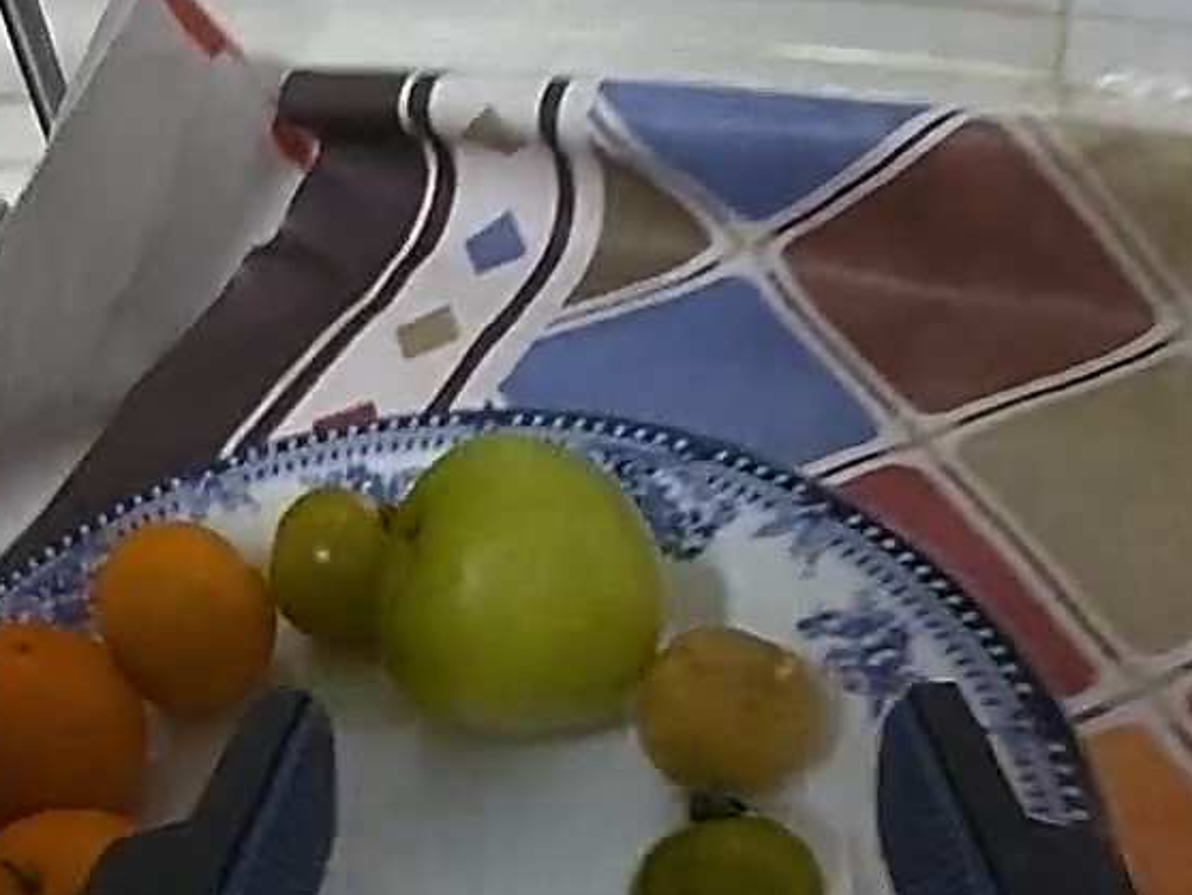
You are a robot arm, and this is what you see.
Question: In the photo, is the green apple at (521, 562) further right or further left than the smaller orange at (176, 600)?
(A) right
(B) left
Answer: (A) right

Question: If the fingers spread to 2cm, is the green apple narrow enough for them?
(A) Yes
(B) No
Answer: (B) No

